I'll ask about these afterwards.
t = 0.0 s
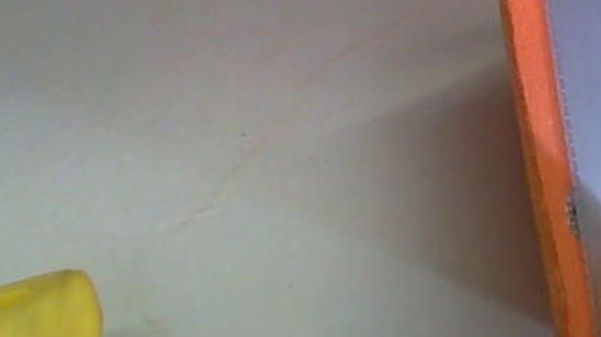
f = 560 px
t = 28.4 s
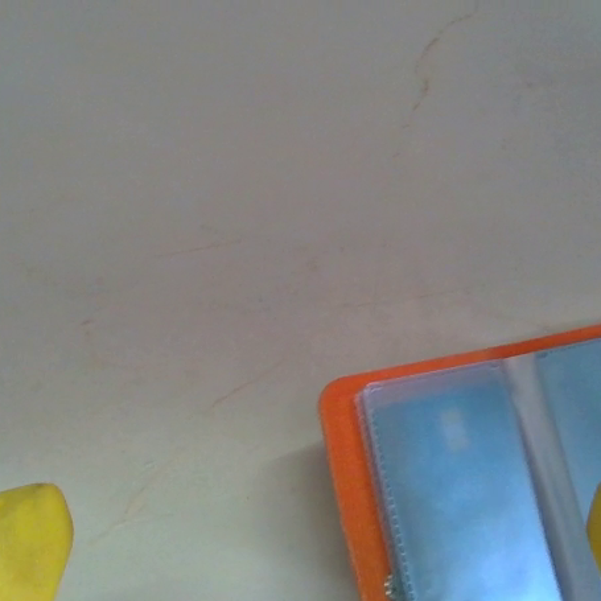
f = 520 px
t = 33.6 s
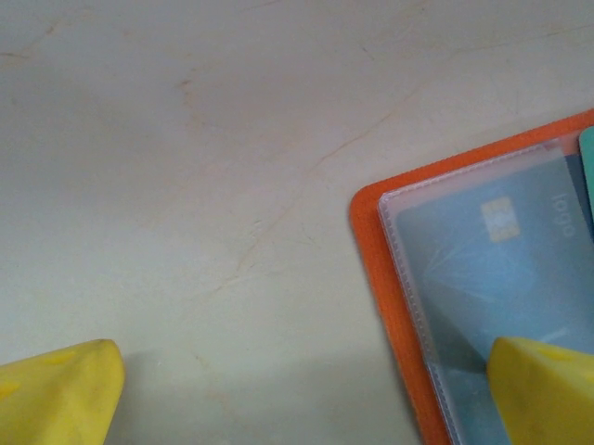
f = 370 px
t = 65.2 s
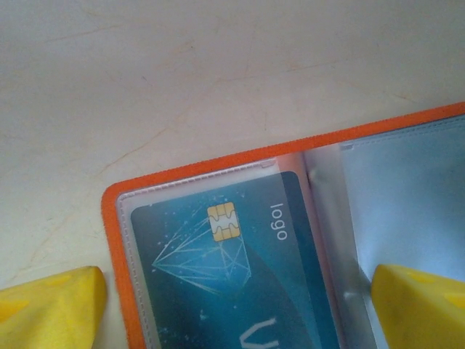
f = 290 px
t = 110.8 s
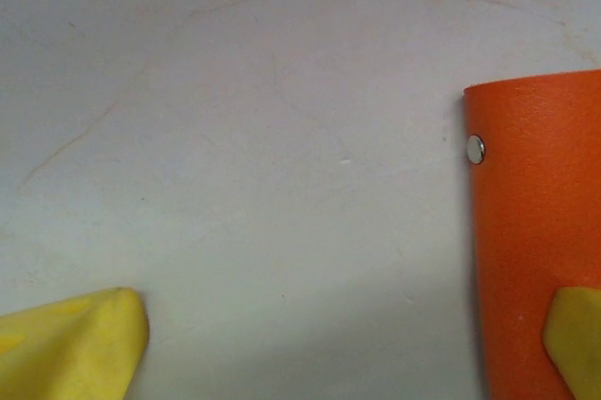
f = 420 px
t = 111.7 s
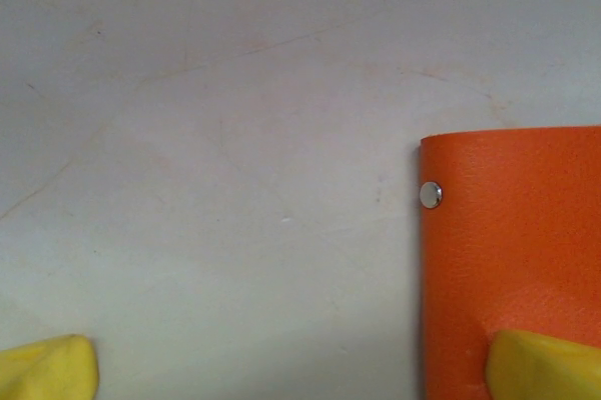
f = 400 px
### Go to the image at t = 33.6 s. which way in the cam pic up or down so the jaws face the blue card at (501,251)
Move up in the image.

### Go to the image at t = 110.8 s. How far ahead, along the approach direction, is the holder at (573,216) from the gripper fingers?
About 0.6 cm.

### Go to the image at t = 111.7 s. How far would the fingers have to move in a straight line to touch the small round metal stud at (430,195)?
About 5.0 cm.

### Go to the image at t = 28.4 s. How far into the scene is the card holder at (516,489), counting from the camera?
That's 14.1 cm.

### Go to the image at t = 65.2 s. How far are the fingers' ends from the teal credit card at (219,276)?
Distance is 0.6 cm.

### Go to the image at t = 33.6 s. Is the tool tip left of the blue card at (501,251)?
yes

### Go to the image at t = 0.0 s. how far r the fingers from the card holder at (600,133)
Around 4.9 cm, I'd say.

